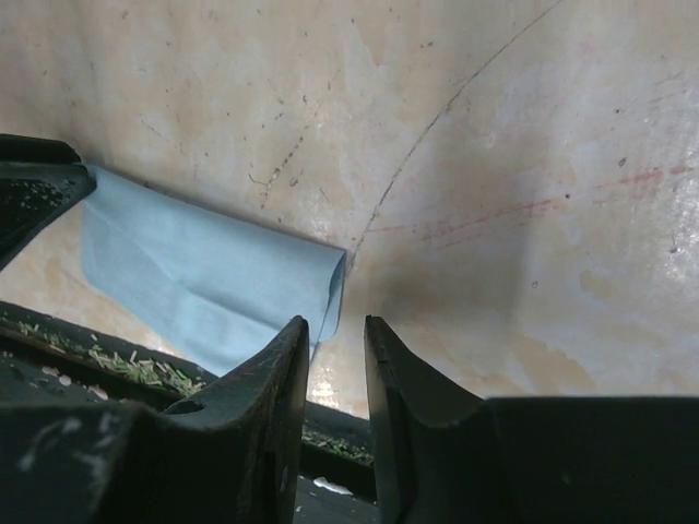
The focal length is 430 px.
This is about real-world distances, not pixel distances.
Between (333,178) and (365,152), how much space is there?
15 millimetres

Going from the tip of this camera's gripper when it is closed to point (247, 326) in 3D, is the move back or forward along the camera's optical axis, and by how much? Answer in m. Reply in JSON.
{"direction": "forward", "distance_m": 0.034}

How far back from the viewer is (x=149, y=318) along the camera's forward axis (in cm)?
21.2

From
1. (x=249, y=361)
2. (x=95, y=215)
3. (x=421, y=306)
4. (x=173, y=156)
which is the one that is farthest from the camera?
(x=95, y=215)

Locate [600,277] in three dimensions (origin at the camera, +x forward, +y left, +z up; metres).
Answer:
(0.119, -0.070, -0.003)

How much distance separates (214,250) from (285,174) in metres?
0.049

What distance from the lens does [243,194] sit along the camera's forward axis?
163 mm

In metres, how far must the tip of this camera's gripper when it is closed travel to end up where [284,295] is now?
0.030

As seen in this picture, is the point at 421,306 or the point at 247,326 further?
the point at 247,326

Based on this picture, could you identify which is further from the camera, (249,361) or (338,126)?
(338,126)

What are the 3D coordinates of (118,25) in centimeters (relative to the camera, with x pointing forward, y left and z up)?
(16.2, 8.8, 9.2)

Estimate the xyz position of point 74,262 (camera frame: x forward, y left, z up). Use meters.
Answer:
(0.225, 0.146, 0.002)

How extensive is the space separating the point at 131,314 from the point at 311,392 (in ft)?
0.350

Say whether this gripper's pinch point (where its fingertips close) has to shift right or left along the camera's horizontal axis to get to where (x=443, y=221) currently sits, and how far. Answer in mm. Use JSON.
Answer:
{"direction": "right", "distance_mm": 33}

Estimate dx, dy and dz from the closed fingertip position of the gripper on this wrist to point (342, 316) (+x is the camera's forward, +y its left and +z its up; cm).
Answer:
(1.2, -0.1, 0.1)

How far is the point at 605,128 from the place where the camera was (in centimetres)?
10.7

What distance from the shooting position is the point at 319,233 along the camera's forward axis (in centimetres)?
15.4

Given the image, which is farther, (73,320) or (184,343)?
(73,320)

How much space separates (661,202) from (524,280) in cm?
3.9

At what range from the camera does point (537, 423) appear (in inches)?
1.31

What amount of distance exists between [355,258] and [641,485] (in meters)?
0.123

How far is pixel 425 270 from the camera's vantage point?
141 millimetres

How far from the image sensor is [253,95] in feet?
0.481

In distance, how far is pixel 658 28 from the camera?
0.097m

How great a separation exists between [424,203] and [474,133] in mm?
25

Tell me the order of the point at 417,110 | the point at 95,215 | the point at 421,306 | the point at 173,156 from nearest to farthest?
the point at 417,110 → the point at 421,306 → the point at 173,156 → the point at 95,215

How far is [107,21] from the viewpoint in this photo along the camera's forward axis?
16.4 centimetres
